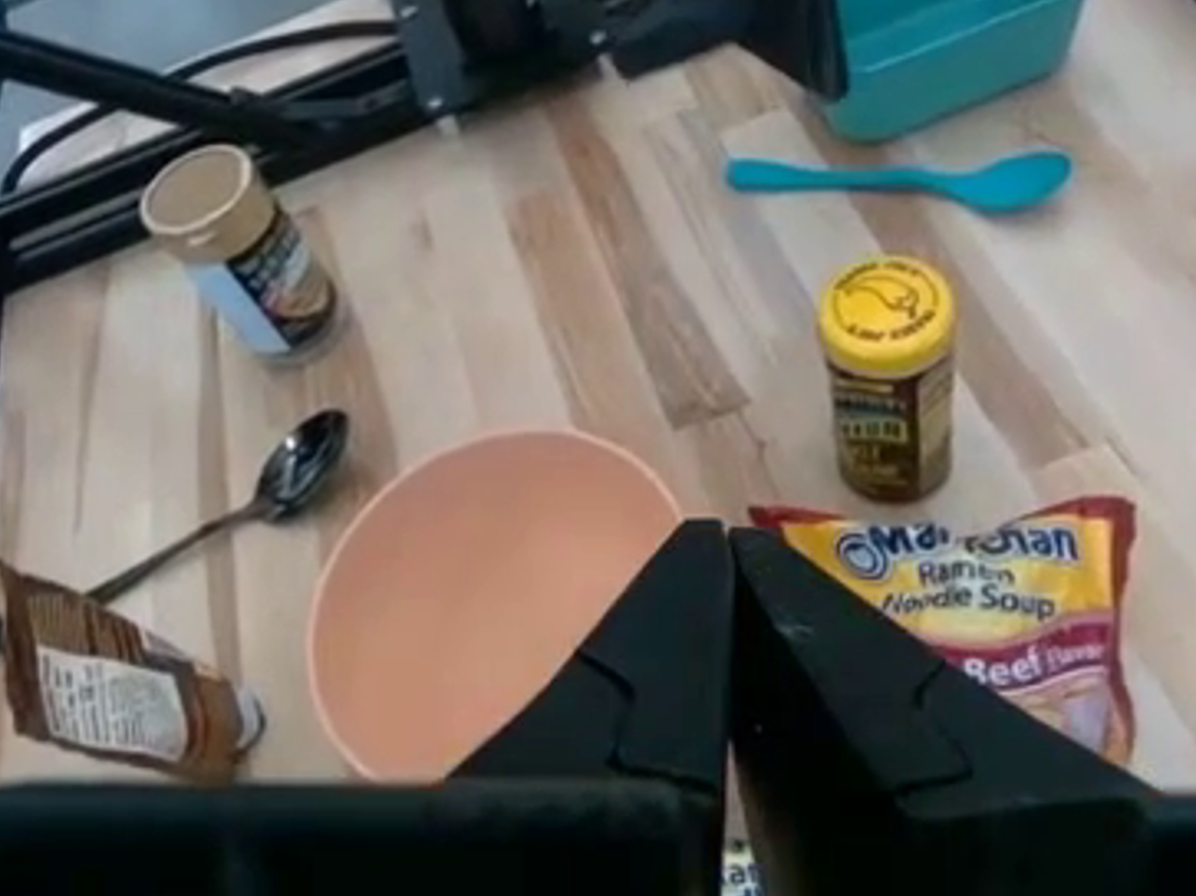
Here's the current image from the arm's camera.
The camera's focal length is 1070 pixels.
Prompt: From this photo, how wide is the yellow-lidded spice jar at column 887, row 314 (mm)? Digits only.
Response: 45

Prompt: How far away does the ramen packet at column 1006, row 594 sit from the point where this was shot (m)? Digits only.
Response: 0.36

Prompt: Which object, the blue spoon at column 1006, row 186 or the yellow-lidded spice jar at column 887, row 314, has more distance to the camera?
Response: blue spoon

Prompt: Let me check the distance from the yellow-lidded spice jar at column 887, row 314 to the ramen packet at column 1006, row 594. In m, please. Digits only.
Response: 0.10

